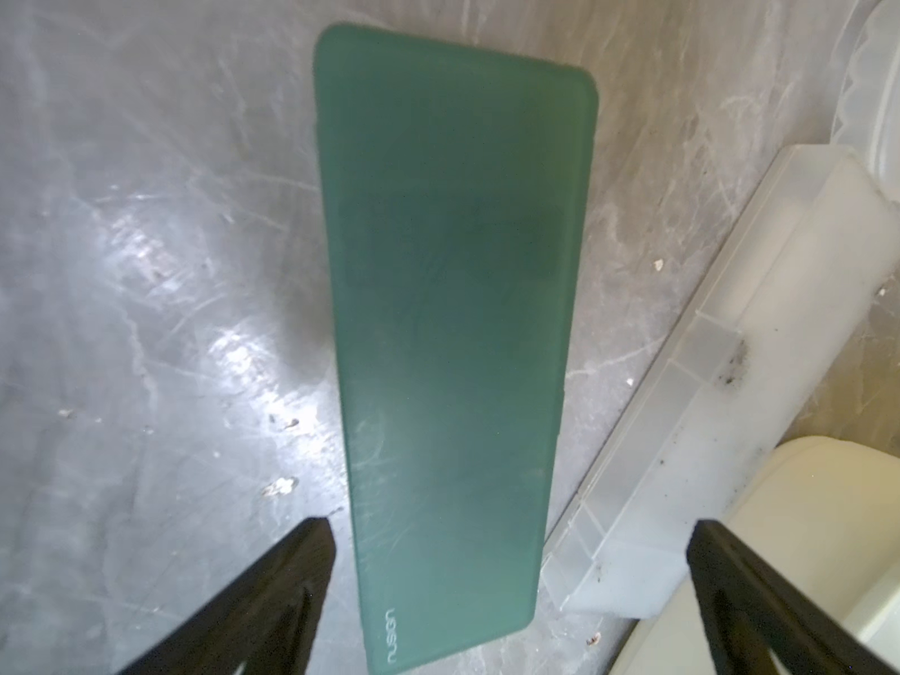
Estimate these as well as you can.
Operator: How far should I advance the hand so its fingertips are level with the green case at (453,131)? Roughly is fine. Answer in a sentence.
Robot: The along-axis distance from the fingertips to the green case works out to 4 centimeters.
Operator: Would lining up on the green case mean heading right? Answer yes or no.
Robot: no
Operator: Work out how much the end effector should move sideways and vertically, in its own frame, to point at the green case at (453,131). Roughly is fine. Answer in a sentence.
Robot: In the gripper's frame, pointing the fingers straight at the green case at (453,131) calls for a shift of 1 centimeter to the left and 9 centimeters up.
